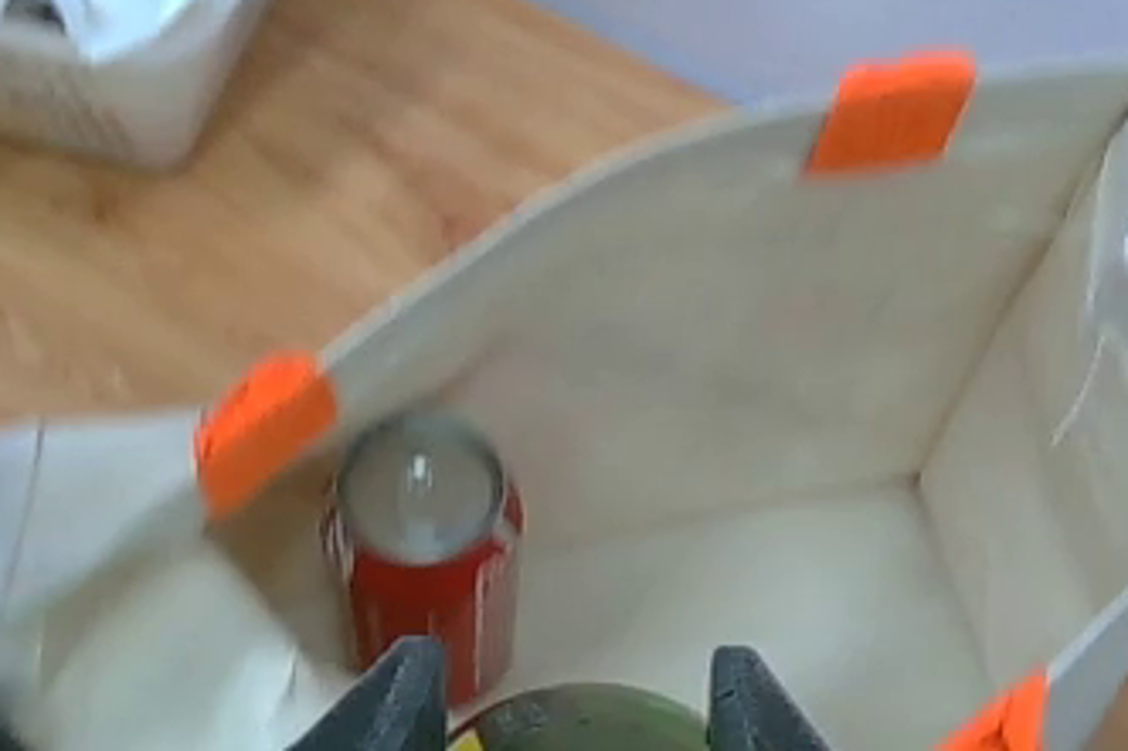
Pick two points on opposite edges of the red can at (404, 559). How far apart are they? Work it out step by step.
True size ~ 5.0 cm
Opposite edges: (331, 559), (507, 559)
Apparent size = 507 - 331 = 176 px
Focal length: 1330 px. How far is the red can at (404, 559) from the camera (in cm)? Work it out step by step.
Distance from the camera = focal length * true size / apparent size = 1330 * 5.0 / 176 = 37.8 cm
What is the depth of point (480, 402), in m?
0.400
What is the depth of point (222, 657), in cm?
34.2
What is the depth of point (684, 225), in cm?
35.0
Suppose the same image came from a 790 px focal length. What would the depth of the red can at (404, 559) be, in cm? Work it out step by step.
Distance from the camera = focal length * true size / apparent size = 790 * 5.0 / 176 = 22.4 cm
